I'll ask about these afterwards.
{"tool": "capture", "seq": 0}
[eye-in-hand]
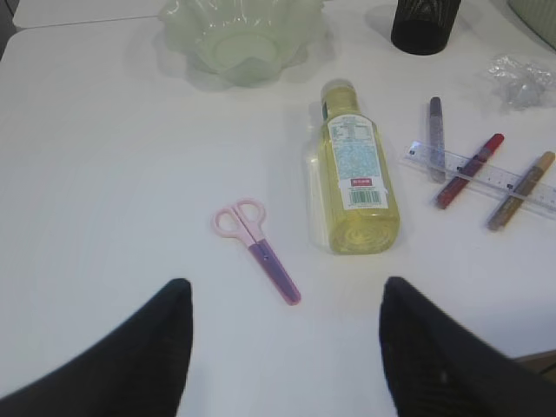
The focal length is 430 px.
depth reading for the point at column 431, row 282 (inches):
15.1
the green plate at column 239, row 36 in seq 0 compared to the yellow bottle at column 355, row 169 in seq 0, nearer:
yellow bottle
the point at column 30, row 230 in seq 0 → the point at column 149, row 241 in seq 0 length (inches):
4.7
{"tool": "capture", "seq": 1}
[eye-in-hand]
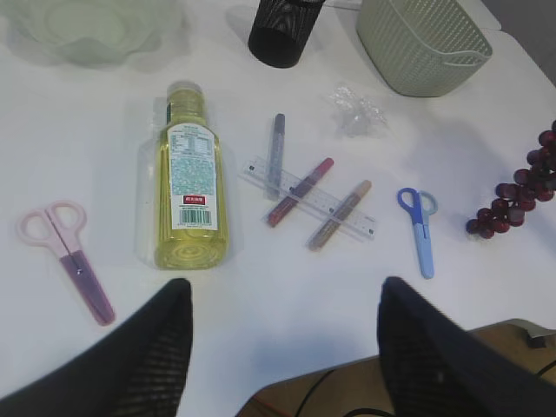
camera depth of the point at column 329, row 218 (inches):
18.6
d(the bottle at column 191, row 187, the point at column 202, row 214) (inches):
1.2
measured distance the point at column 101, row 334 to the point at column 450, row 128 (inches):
22.0
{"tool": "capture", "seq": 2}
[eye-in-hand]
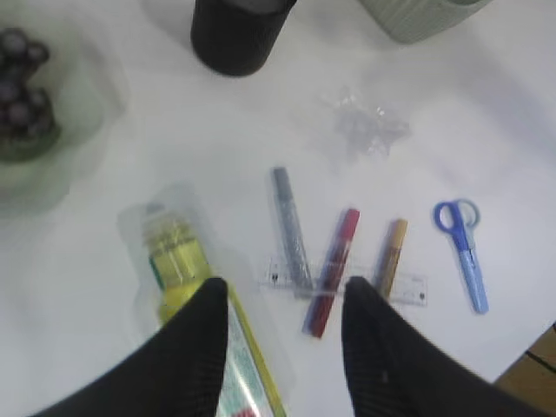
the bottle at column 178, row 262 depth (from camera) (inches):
12.7
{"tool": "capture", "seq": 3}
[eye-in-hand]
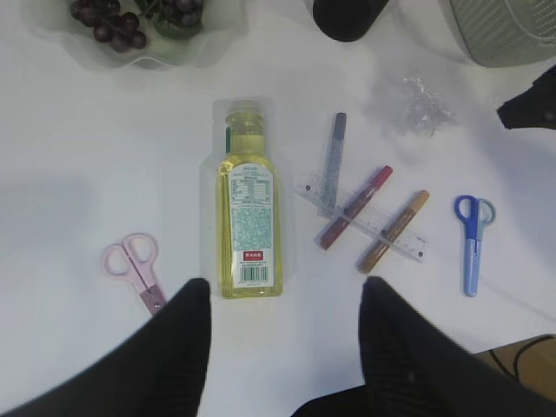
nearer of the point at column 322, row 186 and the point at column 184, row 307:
point at column 184, row 307
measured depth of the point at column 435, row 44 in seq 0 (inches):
23.3
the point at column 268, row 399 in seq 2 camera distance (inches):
12.2
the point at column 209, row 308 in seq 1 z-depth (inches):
15.0
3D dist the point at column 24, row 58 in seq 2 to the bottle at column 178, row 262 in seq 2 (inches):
7.5
